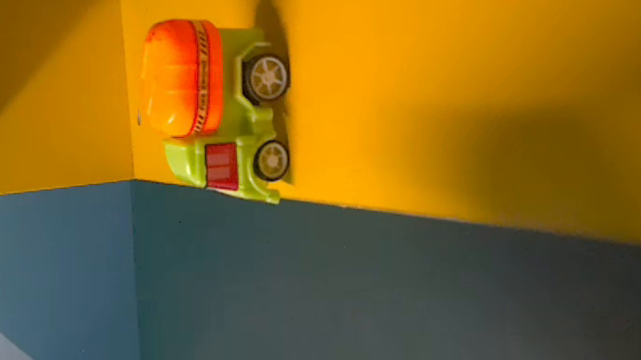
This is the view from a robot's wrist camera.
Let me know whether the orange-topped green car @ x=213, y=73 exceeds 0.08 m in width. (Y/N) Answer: N
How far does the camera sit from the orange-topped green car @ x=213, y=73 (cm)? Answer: Roughly 16.5 cm.
